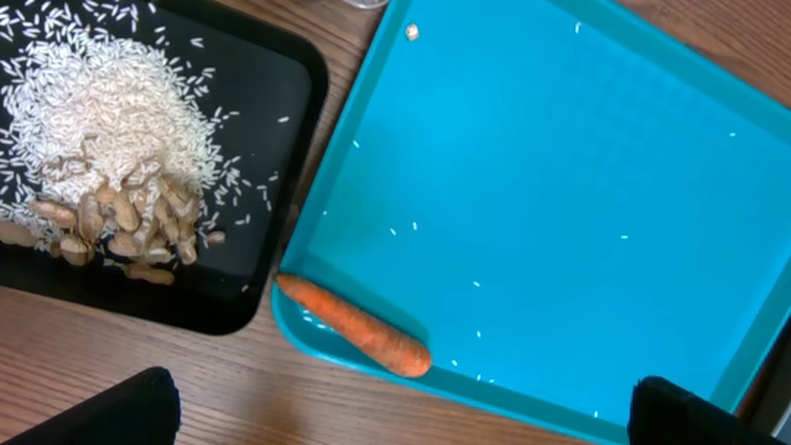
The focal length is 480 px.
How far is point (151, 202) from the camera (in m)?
0.291
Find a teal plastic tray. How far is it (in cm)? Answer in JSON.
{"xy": [577, 205], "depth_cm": 35.5}
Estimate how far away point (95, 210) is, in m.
0.287
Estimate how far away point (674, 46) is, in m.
0.328
